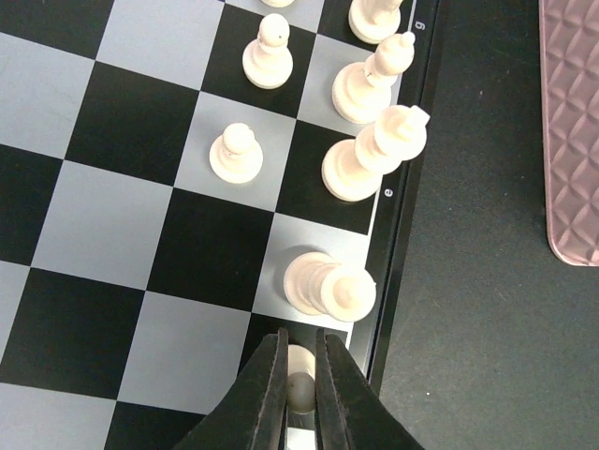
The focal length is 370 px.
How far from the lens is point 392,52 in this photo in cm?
9.3

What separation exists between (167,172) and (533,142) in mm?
149

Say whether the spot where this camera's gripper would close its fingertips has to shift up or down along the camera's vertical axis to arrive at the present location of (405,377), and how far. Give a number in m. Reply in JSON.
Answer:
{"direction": "down", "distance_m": 0.023}

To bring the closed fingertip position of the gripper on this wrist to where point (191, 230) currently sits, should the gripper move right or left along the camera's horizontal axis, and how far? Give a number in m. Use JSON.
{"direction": "left", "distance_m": 0.033}

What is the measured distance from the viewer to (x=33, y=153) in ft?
0.34

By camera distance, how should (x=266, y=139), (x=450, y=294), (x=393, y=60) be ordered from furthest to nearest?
(x=450, y=294) → (x=266, y=139) → (x=393, y=60)

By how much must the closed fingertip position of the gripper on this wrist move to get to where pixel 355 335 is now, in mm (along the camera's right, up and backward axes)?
(17, -1, -22)

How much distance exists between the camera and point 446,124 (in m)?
0.15

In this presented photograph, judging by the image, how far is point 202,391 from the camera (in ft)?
0.35

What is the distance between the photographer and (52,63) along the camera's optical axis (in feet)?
0.35

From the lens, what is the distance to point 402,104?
0.13 meters

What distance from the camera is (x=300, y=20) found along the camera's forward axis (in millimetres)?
123

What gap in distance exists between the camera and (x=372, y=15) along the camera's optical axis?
0.386 feet

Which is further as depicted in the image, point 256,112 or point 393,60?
point 256,112

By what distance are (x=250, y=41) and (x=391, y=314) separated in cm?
10.1

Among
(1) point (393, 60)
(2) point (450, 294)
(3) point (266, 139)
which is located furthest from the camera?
(2) point (450, 294)

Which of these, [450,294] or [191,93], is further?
[450,294]

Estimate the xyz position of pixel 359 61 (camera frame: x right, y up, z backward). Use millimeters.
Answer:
(20, 57, -126)

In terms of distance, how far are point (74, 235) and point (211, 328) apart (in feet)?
0.16

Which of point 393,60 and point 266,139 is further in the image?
point 266,139

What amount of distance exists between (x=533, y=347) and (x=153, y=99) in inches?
6.63

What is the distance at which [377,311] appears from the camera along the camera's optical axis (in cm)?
12.0

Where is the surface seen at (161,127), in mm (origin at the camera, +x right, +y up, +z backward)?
(-42, 30, -111)

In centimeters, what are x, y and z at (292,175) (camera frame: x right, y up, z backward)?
(-0.3, 1.6, -11.8)

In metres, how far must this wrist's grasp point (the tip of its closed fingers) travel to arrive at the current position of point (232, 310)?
0.03

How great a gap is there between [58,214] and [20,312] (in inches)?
1.13

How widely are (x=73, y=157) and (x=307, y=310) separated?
0.269ft
